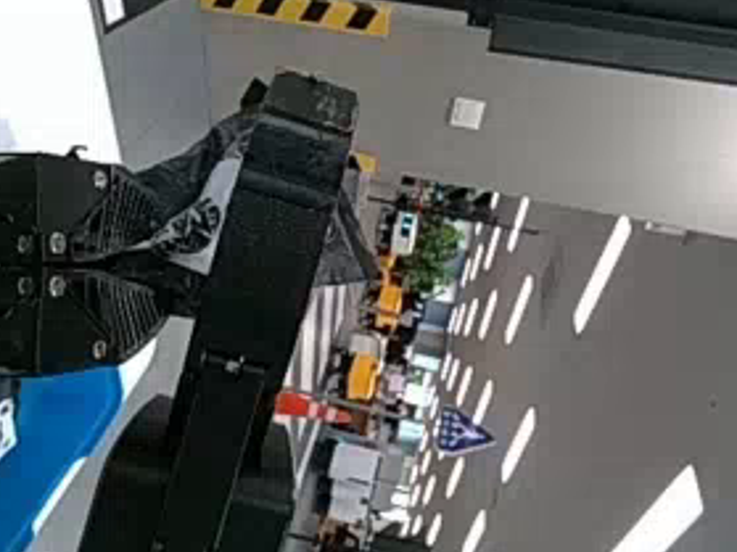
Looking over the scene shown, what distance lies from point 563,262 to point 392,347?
2.468m

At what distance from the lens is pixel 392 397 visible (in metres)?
6.962

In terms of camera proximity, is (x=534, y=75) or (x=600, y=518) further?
(x=600, y=518)

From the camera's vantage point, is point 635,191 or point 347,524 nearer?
point 635,191

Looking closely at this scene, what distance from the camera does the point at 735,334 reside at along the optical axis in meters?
2.778

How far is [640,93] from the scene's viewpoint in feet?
7.216

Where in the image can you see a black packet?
[186,180]

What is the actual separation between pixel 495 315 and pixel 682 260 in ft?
10.716

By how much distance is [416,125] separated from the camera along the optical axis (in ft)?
8.087

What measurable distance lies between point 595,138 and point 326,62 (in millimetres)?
1155

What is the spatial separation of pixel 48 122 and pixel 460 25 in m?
1.965

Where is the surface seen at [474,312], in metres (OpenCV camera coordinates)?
(1.238, 0.432, 6.791)

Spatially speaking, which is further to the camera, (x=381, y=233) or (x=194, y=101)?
(x=381, y=233)

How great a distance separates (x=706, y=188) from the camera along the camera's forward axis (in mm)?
2369

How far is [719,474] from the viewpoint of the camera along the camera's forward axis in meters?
2.640

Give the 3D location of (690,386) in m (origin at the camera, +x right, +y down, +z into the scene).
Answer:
(1.679, 0.579, 3.033)

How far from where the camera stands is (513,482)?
5303mm

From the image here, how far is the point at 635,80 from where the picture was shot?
217.4 cm
